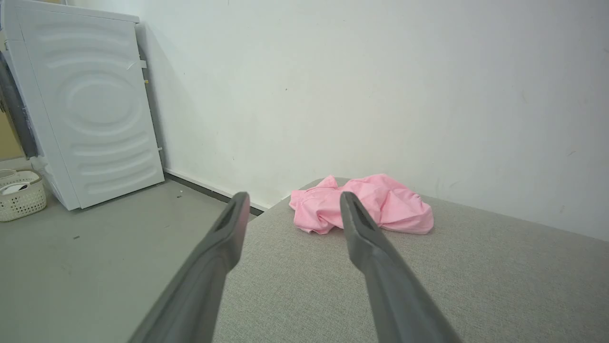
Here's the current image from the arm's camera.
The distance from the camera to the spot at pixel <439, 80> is 0.571 metres.
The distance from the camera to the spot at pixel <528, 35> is 0.458 metres.
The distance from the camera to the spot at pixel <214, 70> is 0.995 metres.
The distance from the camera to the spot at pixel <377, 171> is 0.735 metres.
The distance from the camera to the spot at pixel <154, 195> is 1.356 metres.
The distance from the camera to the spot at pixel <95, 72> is 1.027 metres.
